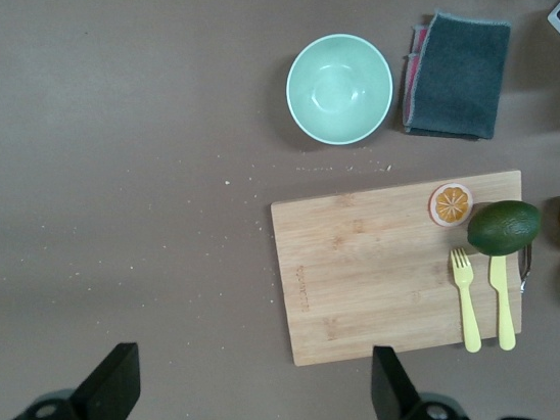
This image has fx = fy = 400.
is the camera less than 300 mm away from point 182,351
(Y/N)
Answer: N
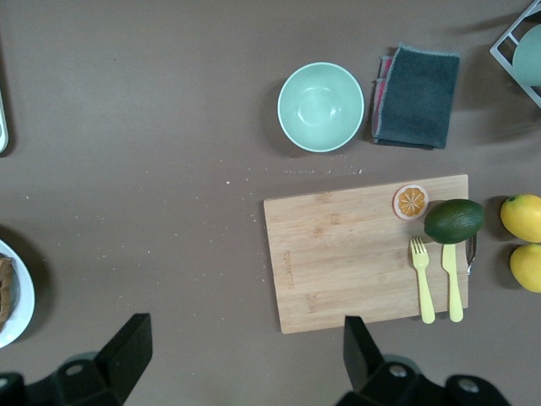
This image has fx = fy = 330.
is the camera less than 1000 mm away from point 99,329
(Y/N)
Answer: Y
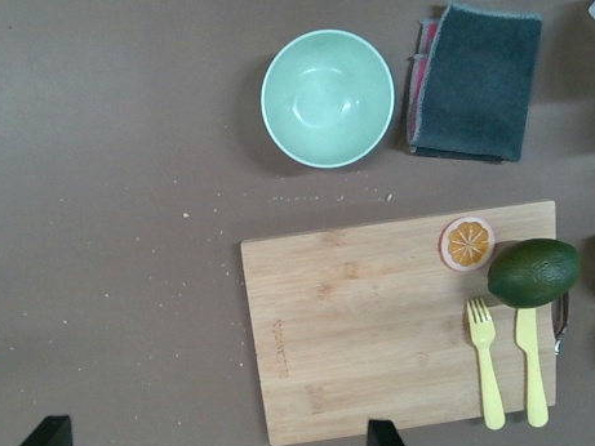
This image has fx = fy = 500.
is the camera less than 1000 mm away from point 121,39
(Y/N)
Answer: Y
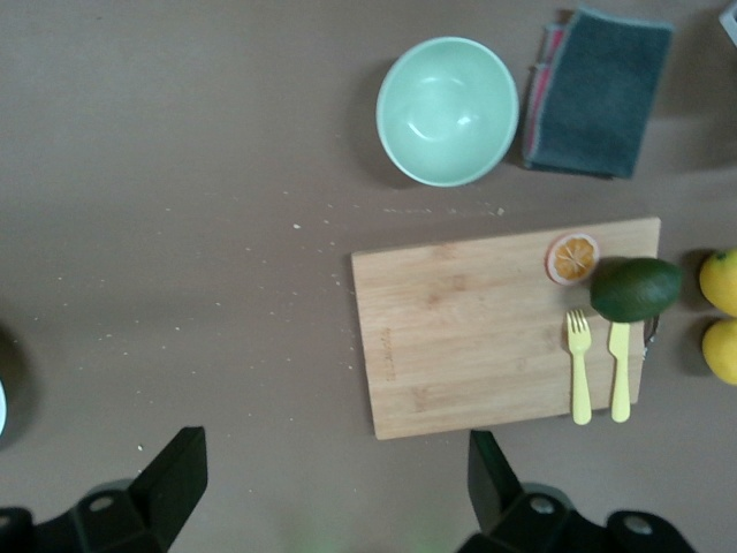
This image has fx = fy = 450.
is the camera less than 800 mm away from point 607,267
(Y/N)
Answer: Y
